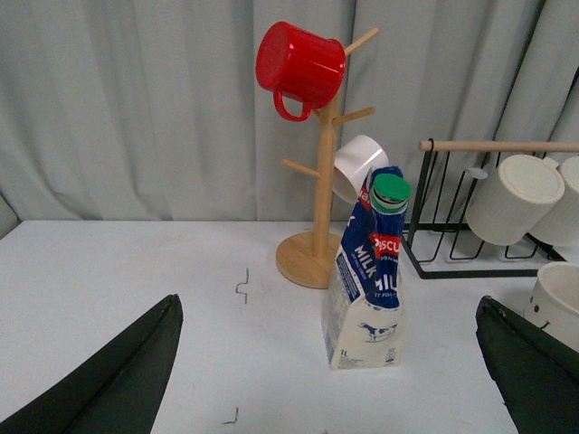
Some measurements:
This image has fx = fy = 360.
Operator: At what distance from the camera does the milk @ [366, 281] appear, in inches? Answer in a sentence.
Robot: In camera coordinates, the milk @ [366, 281] has a depth of 12.3 in.
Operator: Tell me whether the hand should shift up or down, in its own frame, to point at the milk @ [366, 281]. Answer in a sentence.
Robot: In the gripper frame, the vertical direction toward the milk @ [366, 281] is down.
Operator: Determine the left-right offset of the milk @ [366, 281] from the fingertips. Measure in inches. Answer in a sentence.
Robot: The lateral offset of the milk @ [366, 281] from the gripper fingertips is 2.3 in right.
